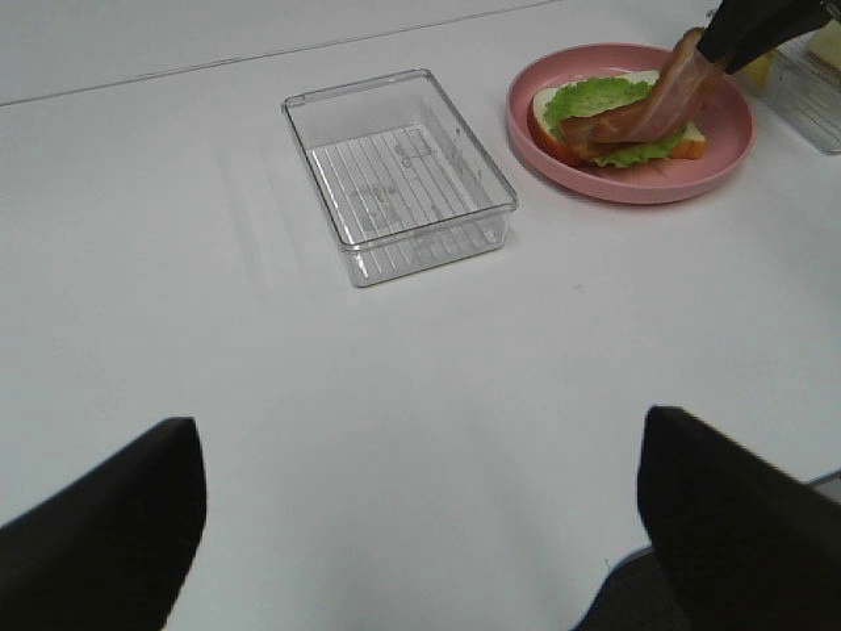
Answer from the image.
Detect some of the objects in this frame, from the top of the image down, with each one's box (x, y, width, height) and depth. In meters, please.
1. bread slice: [808, 20, 33, 52], 0.603 m
2. clear plastic tray: [737, 33, 104, 121], 0.567 m
3. pink plate: [507, 43, 249, 161], 0.572 m
4. clear plastic tray: [283, 70, 233, 217], 0.546 m
5. bread slice: [527, 70, 180, 97], 0.544 m
6. green lettuce leaf: [544, 76, 142, 92], 0.576 m

